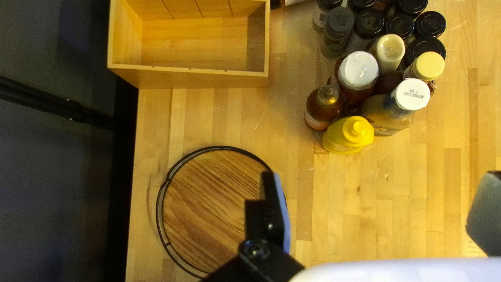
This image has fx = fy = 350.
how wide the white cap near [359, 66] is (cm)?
I'd say 5.5 centimeters.

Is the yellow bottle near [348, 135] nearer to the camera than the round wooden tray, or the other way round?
That's the yellow bottle.

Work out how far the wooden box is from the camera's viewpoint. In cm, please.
About 70.1 centimeters.

